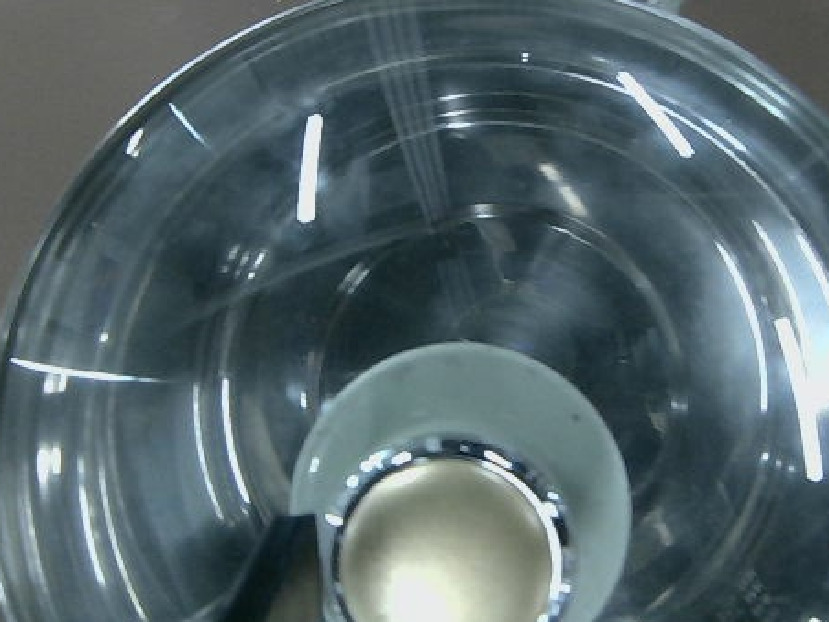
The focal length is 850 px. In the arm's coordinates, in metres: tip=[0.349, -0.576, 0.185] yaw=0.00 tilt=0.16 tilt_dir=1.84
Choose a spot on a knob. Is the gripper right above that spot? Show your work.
Knob: pixel (450, 553)
Going straight down, the gripper lands at: (572, 533)
Gap right in the picture ≈ -0.022 m
Gap up in the picture ≈ 0.000 m
Picture right, in the arm's axes = (cos(yaw), sin(yaw)) = (cos(0.00), sin(0.00)) = (1.000, 0.000)
Picture up, in the arm's axes = (-sin(yaw), cos(yaw)) = (0.000, 1.000)
Move = gap right × picture right + gap up × picture up = -0.022 × (1.000, 0.000) + 0.000 × (0.000, 1.000) = (-0.022, 0.000) m
Goal = tip + move = (0.349, -0.576) + (-0.022, 0.000) = (0.327, -0.576) m
Length of the move = √((-0.022)² + 0.000²) = 0.022 m
Lined up (within 0.02 m)? 0.022 ≥ 0.02, so no
